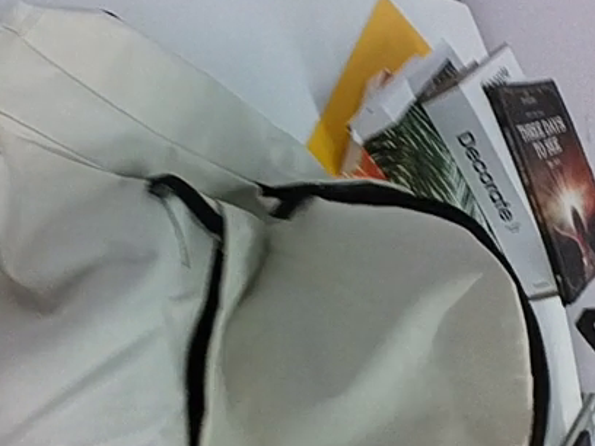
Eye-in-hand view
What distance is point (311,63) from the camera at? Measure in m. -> 0.433 m
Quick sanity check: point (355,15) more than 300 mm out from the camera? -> yes
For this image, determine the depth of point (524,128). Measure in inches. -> 16.4 in
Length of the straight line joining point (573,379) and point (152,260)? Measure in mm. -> 739 mm
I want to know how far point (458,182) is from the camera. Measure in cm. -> 41.0 cm
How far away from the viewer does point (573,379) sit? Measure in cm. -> 69.4 cm
